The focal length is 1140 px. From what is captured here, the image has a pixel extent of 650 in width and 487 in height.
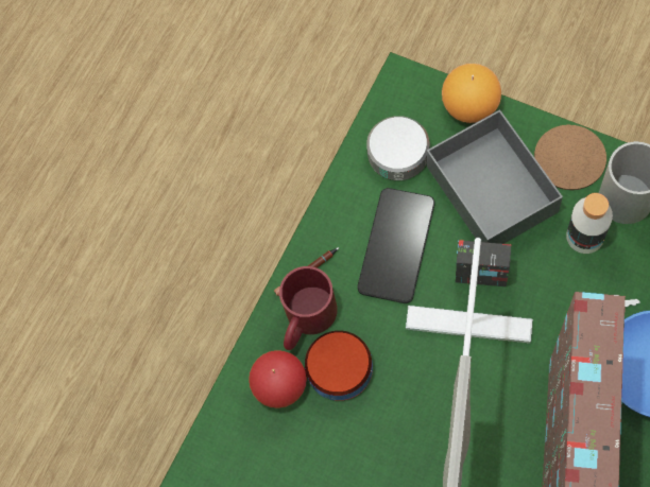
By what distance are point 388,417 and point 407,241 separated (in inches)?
9.32

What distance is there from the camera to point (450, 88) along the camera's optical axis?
1521mm

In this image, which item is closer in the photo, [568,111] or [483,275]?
[483,275]

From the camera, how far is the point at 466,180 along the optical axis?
5.038ft

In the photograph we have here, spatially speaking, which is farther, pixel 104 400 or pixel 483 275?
pixel 104 400

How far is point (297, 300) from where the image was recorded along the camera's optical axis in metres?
1.493

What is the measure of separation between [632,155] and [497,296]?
0.253 meters

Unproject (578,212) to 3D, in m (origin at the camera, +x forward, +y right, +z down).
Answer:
(1.419, 0.318, -0.039)

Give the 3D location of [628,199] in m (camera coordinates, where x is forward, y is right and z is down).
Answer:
(1.427, 0.384, -0.055)

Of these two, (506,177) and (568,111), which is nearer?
(506,177)

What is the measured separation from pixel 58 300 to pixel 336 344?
94.3cm

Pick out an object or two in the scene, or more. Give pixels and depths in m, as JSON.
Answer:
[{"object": "coaster", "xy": [570, 156], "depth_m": 1.534}, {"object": "bottle", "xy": [589, 224], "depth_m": 1.411}, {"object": "bin", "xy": [493, 180], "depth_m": 1.532}]

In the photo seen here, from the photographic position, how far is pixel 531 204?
4.971ft

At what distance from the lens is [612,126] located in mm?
2249

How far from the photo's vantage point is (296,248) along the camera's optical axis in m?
1.524

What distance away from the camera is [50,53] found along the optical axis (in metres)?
2.423

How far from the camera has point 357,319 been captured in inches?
58.28

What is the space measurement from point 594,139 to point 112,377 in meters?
1.056
